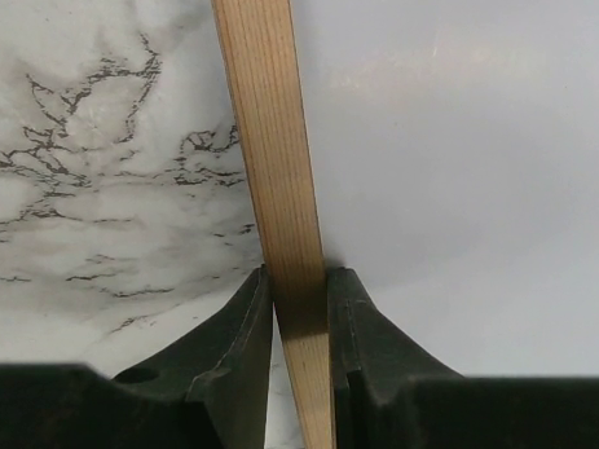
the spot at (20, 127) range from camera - 5.0 inches
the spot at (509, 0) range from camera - 4.7 inches
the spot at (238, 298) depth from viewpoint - 4.5 inches
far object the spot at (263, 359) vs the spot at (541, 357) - the spot at (541, 357)
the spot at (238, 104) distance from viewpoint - 4.4 inches
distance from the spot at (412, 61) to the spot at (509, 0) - 1.1 inches
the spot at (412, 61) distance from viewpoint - 4.9 inches
